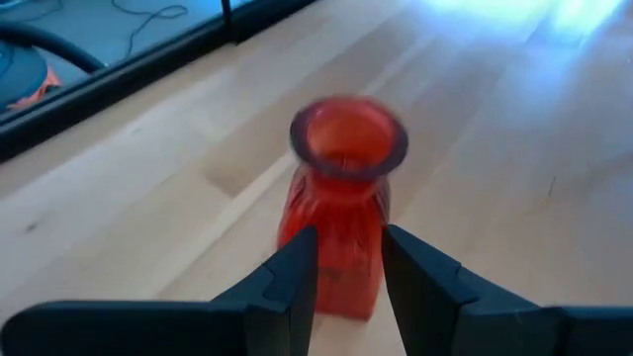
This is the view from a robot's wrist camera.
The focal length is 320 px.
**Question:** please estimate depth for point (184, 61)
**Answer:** From where the picture was taken, point (184, 61) is about 29.8 centimetres away.

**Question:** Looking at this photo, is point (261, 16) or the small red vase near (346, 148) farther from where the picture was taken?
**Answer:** Between point (261, 16) and the small red vase near (346, 148), the more distant from the lens is point (261, 16).

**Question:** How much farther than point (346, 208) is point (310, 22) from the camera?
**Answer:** Relative to point (346, 208), point (310, 22) is further back by 25.0 centimetres.

